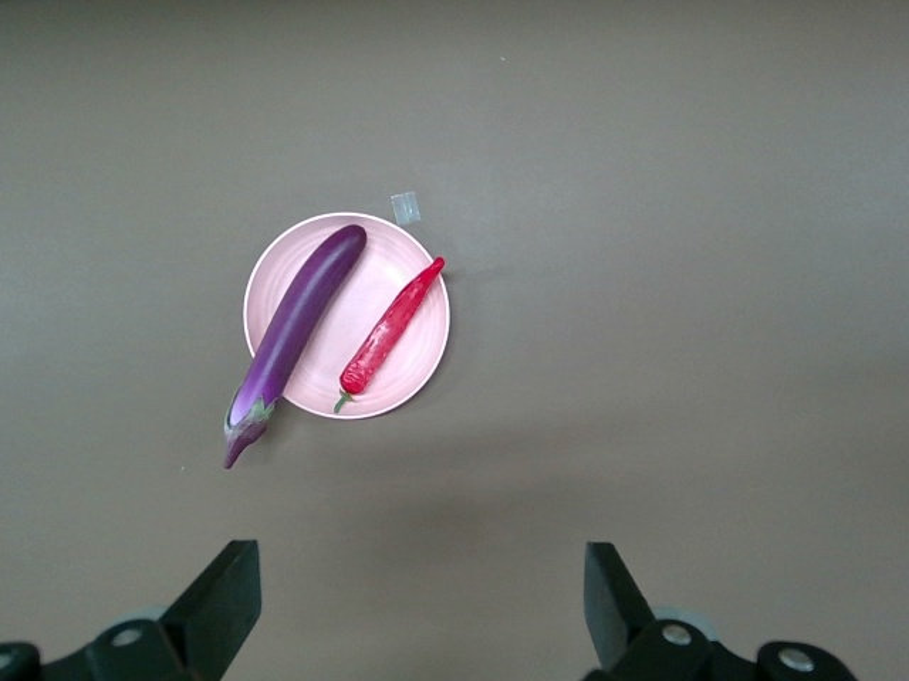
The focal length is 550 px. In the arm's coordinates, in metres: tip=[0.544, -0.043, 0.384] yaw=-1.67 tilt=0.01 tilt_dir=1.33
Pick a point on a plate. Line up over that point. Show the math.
Plate: at (419, 356)
Where the gripper would land: (454, 375)
Error right in the picture ~ -0.033 m
Error up in the picture ~ 0.021 m
Picture right, in the arm's axes = (cos(yaw), sin(yaw)) = (cos(-1.67), sin(-1.67)) = (-0.099, -0.995)
Picture up, in the arm's axes = (-sin(yaw), cos(yaw)) = (0.995, -0.099)
Move = error right * picture right + error up * picture up = -0.033 * (-0.099, -0.995) + 0.021 * (0.995, -0.099) = (0.024, 0.031) m
Target = tip + move = (0.544, -0.043) + (0.024, 0.031) = (0.568, -0.012) m
Distance to move = sqrt(0.024**2 + 0.031**2) = 0.039 m
Lined up before moving (within 0.02 m)? 0.039 >= 0.02, so no
